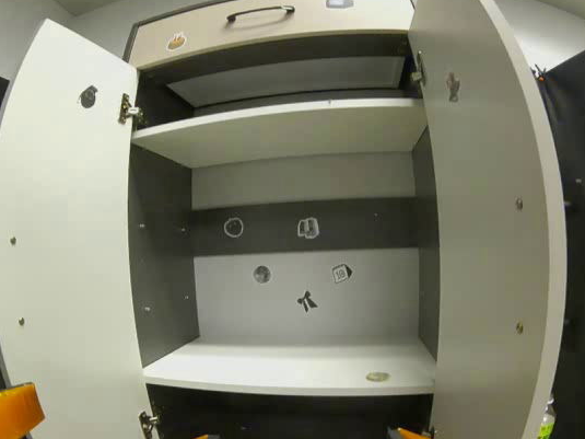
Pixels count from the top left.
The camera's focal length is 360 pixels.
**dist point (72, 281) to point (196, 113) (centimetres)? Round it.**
They're about 59 centimetres apart.

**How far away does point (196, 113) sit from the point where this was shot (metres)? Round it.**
Approximately 0.83 metres.

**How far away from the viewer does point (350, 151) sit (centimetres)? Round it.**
Depth: 73 centimetres.

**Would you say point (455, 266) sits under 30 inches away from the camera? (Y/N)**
Y

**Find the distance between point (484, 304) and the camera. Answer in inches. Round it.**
Maybe 11 inches.

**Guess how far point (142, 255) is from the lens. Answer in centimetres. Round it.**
57 centimetres from the camera.

